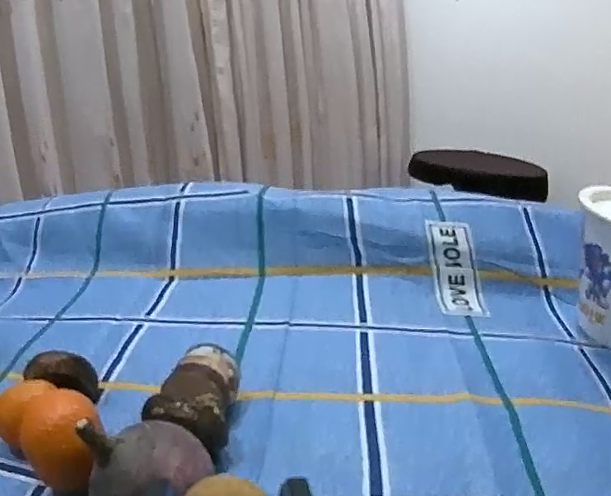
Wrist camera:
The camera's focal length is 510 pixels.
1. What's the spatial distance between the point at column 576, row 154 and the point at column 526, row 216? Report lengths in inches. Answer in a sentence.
The point at column 576, row 154 and the point at column 526, row 216 sit about 88 inches from each other.
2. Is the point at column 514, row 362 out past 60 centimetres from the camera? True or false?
False
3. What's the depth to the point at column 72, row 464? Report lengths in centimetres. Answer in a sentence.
Looking through the camera, the point at column 72, row 464 is about 17 centimetres away.
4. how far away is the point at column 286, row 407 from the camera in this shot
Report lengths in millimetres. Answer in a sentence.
The range from the camera to the point at column 286, row 407 is 251 millimetres.
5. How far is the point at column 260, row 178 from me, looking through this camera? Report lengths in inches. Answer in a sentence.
The distance from the camera to the point at column 260, row 178 is 72 inches.
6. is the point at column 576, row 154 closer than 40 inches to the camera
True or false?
False
